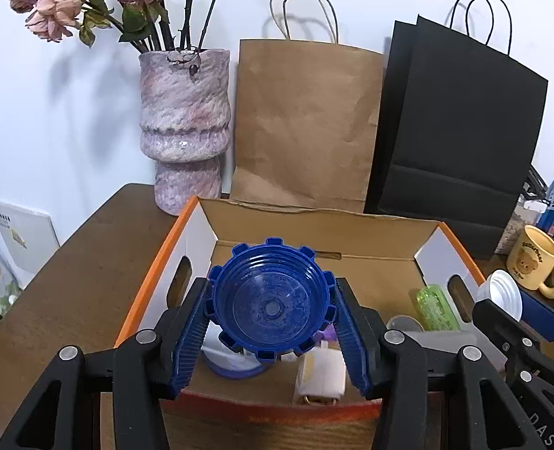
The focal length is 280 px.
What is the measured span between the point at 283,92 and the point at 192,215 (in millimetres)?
201

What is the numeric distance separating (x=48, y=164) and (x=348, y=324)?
2.383 ft

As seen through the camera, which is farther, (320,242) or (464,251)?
(320,242)

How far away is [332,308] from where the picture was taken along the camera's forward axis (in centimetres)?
10.6

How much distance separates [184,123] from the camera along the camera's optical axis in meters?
0.30

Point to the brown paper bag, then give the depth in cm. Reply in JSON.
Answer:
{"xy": [308, 124], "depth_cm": 35.2}

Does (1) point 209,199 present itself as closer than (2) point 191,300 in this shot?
No

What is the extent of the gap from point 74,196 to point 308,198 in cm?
55.1

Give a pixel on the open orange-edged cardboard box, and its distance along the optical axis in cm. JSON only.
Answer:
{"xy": [155, 286], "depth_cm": 20.1}

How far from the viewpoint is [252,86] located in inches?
13.77

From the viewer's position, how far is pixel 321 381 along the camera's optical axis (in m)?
0.17

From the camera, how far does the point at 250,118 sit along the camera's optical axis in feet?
1.22

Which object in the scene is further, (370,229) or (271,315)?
(370,229)

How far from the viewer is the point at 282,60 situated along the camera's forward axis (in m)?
0.32

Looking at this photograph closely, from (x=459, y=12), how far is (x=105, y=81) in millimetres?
629

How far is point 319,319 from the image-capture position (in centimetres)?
10.6

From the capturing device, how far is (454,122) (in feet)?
0.93

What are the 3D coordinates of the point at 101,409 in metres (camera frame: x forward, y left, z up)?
(0.155, 0.142, -0.154)

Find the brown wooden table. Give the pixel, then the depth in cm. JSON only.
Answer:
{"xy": [69, 286], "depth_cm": 25.3}

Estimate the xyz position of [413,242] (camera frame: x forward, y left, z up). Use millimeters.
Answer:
(346, -187, -26)
